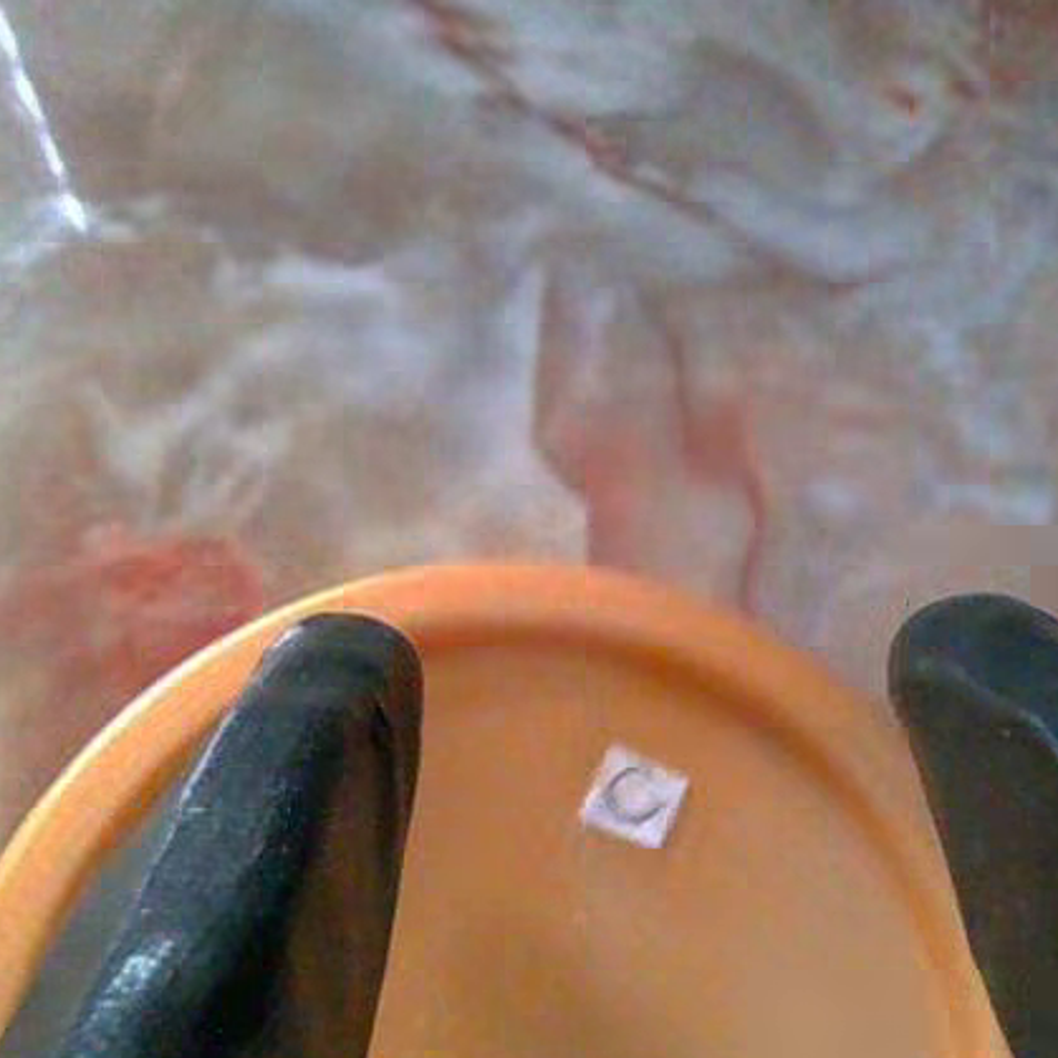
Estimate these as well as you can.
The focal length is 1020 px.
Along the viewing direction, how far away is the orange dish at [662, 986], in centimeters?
approx. 13 centimeters

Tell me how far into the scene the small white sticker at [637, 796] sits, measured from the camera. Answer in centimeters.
approx. 14 centimeters

